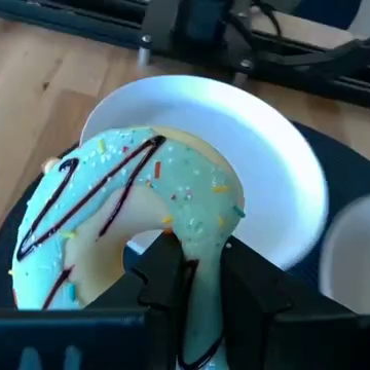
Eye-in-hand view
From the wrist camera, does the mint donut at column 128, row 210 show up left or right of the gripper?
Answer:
left
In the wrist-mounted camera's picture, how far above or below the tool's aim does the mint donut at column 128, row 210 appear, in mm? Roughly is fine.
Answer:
16 up
